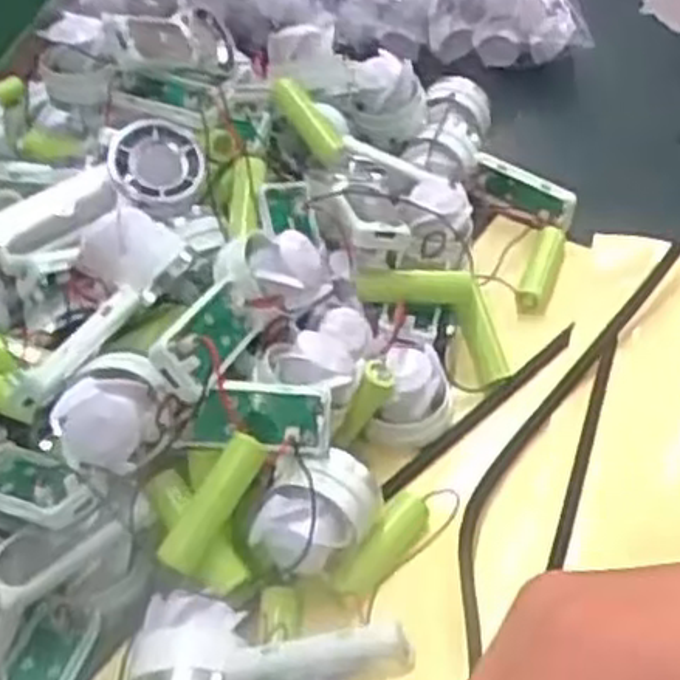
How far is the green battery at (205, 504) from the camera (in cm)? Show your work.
Edges: (253, 437), (172, 570)
Physical size ≈ 5.3 cm
Size in the image = √((253 - 172)² + (570 - 437)²) = 156 px
Focal length ≈ 1030 px
Depth = focal length · physical size / size in the image = 1030 · 5.3 / 156 = 35.0 cm
